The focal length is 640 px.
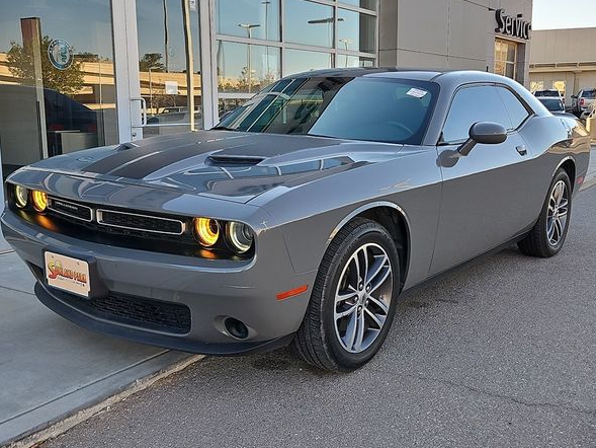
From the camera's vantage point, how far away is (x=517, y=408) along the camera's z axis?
2953mm

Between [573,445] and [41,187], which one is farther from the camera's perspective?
[41,187]

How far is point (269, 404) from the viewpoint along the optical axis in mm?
2993

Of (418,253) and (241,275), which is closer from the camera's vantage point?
(241,275)

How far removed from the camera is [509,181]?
4533mm

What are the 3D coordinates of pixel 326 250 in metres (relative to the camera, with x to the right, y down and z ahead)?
(0.13, 0.12, 3.00)

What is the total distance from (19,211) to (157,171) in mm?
998

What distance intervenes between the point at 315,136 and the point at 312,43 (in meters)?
7.49

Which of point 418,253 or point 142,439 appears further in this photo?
point 418,253

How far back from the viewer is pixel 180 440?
2686mm

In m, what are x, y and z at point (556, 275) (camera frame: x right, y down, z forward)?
(2.06, 0.41, 5.17)

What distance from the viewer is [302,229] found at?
2.77m

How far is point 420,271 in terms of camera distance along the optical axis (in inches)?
148

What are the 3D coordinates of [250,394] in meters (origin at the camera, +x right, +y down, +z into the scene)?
(-0.23, 0.82, 3.09)

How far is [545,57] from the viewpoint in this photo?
191 feet

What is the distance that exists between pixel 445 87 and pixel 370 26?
8.69 meters

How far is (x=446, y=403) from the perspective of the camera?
2999 mm

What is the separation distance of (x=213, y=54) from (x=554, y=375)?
601cm

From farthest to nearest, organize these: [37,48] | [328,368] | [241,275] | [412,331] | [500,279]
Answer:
[37,48] > [500,279] > [412,331] > [328,368] > [241,275]

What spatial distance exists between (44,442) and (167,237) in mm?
987

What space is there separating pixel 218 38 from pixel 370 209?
618cm

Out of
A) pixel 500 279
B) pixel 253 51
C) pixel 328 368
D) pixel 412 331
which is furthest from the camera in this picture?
pixel 253 51

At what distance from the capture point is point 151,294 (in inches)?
110
